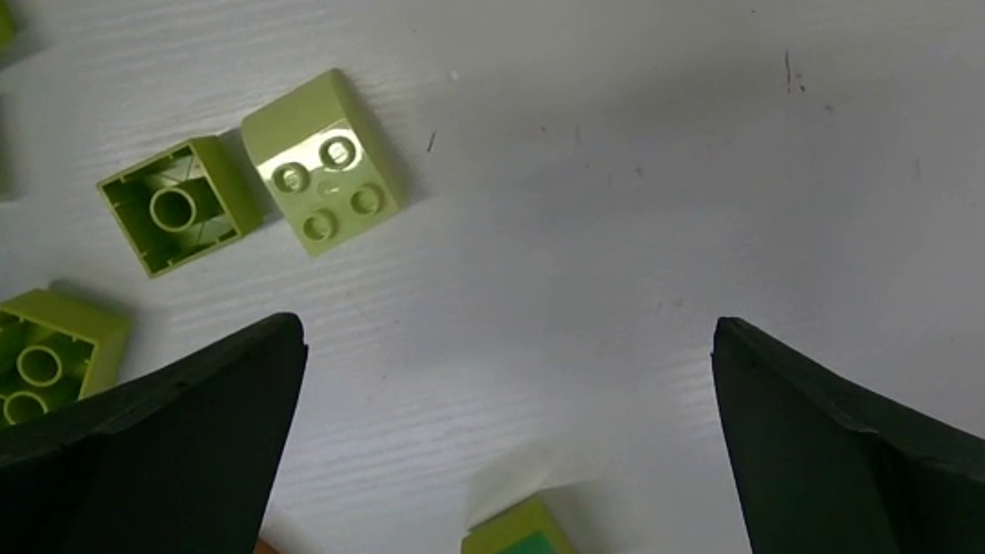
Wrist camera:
Between the yellow-green lego seen at (317, 150) and the green brick seen at (53, 350), which would max() with key set to pixel x return, the green brick seen at (53, 350) or the yellow-green lego seen at (317, 150)?
The yellow-green lego.
If this photo were printed on thin paper and held up to a light, would the green brick seen at (53, 350) look to the left or right of the yellow-green lego seen at (317, 150) when seen from the back?
Right.
Imagine wiping the image blank with a sideways stroke beginning at the right border. Does the green lego seen at (182, 205) vanish ahead of the centre point?
No.
